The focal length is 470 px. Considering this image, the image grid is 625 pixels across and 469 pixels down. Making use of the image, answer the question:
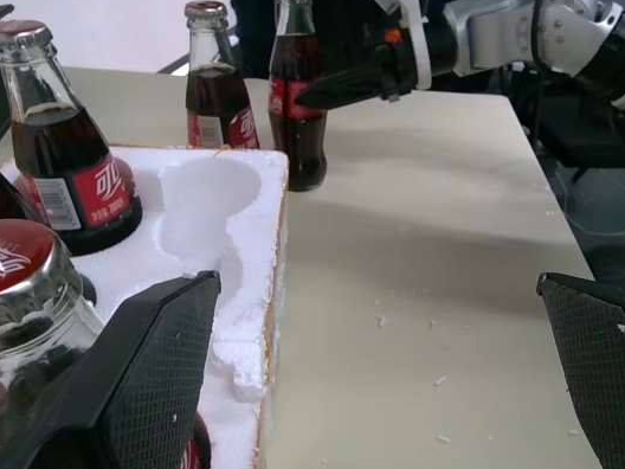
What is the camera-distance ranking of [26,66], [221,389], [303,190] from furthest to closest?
[303,190], [26,66], [221,389]

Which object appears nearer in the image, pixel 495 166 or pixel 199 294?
pixel 199 294

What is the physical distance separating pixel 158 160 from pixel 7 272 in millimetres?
224

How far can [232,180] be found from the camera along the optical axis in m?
0.294

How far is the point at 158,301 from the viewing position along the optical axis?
3.10 inches

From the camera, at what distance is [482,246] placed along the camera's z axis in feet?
1.274

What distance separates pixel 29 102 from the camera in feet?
0.804

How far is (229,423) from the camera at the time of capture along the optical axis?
15.6 cm

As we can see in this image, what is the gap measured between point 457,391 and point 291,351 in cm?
10.5

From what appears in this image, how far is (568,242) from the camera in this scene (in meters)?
0.396

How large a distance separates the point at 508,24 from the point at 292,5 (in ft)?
0.542

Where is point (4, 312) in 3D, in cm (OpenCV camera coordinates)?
(-5.8, 1.5, 9.0)

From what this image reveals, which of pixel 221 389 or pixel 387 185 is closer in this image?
pixel 221 389

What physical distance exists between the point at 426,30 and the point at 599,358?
0.340 meters

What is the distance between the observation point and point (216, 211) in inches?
11.18

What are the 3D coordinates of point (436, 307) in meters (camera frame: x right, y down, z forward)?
(0.088, 0.052, 0.331)

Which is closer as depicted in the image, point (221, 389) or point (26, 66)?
point (221, 389)

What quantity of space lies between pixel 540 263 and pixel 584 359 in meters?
0.321

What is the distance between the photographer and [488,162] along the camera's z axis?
51.3 cm

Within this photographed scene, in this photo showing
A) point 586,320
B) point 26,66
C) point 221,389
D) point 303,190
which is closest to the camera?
point 586,320

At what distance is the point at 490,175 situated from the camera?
0.490 m

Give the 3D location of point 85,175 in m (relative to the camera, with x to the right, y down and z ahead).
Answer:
(-0.123, -0.032, 0.262)

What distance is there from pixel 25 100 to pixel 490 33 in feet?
1.018
